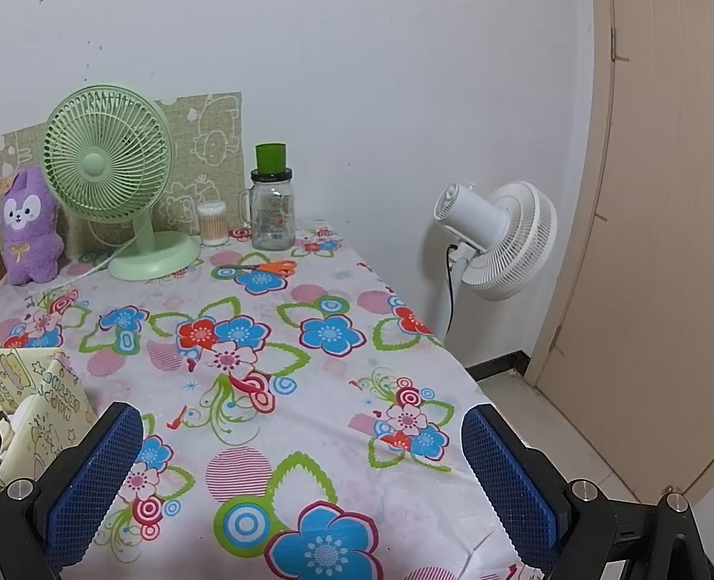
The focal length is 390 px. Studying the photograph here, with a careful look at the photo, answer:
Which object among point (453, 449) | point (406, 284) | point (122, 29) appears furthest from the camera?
point (406, 284)

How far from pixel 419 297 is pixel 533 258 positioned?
1.308ft

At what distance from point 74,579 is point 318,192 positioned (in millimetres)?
782

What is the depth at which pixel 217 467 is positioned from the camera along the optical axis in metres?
0.292

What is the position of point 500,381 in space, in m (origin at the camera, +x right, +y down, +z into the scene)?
(0.594, 0.366, 1.473)

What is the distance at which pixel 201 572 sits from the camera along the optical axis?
0.676 ft

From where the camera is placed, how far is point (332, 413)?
14.27 inches

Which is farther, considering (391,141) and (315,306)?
(391,141)

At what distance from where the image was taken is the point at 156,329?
448 millimetres

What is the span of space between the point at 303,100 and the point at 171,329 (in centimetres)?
51.5

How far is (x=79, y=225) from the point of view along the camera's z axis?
2.024 ft

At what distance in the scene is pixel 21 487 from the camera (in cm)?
5.1

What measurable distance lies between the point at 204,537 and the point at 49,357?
0.206m

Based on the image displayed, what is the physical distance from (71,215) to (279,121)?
1.518ft

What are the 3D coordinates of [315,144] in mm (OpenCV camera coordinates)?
(-80, -301, 754)

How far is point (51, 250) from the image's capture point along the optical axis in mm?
528

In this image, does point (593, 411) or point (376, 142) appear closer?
point (376, 142)

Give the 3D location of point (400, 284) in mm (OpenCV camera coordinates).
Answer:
(115, -16, 1020)

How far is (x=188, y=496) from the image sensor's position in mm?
261

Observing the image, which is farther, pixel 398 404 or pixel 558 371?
pixel 558 371

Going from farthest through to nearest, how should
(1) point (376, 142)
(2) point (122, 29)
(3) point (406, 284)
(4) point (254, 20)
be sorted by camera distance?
1. (3) point (406, 284)
2. (1) point (376, 142)
3. (4) point (254, 20)
4. (2) point (122, 29)

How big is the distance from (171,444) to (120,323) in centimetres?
23.3

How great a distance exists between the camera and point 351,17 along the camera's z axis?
64.5 centimetres
